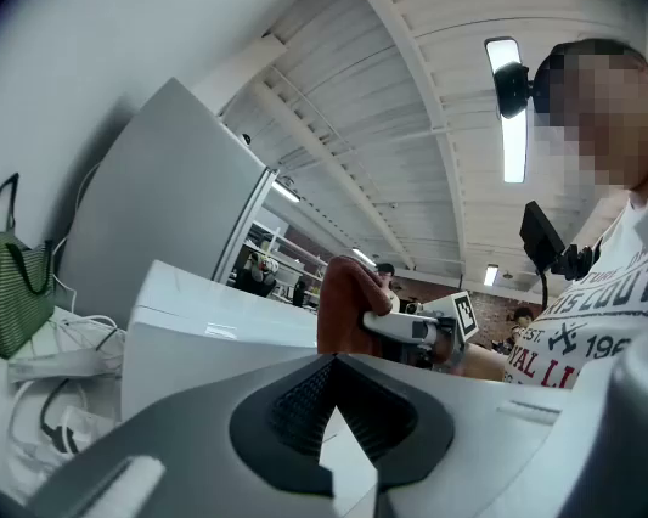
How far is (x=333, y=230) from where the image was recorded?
434.9cm

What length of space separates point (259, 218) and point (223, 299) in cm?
401.4

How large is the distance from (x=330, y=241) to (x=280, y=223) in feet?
4.231

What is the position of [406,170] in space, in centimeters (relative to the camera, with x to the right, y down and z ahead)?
(105.4, -114.9, 212.3)

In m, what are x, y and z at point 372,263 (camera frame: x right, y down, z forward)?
(1.173, 0.098, 4.326)

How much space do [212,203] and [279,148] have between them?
2.544m

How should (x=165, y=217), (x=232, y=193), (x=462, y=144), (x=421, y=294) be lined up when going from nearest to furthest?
(x=165, y=217) < (x=232, y=193) < (x=462, y=144) < (x=421, y=294)

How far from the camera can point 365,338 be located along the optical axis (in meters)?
0.194

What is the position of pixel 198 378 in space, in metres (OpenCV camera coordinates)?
(-0.119, 0.111, 0.134)

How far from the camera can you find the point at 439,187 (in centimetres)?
211.7

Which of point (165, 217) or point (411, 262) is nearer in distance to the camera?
point (165, 217)

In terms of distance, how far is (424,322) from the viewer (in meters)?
0.197

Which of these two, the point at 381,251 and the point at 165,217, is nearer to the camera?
the point at 165,217

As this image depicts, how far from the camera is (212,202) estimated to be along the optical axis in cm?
58.5

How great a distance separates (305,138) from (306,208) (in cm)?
197.5

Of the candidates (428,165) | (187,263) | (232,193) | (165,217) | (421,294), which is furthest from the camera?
(421,294)

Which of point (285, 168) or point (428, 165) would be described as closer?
point (428, 165)

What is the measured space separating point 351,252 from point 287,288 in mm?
1928

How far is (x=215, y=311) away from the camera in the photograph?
21.0 cm

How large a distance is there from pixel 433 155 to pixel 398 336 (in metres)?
2.289

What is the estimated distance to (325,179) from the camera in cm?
292.8

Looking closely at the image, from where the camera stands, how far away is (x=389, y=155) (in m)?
2.007

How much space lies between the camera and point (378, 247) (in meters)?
4.303
